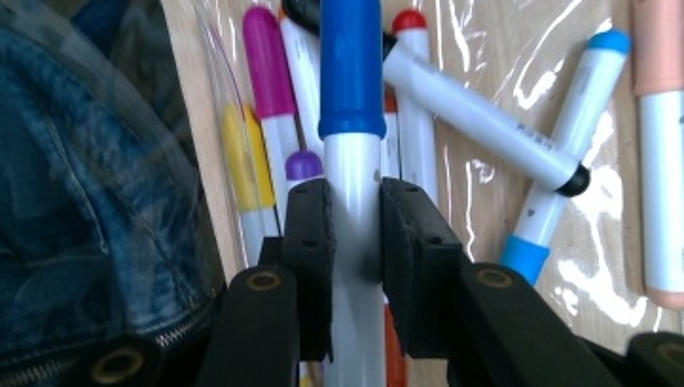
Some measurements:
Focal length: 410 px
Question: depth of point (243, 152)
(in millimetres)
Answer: 177 millimetres or so.

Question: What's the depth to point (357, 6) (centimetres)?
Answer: Looks like 11.8 centimetres.

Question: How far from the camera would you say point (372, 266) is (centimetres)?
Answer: 10.6 centimetres or so.

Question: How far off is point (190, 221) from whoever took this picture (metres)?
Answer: That's 0.233 metres.

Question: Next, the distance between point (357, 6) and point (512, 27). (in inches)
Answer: Approximately 3.6 inches.

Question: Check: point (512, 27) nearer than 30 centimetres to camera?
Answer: yes

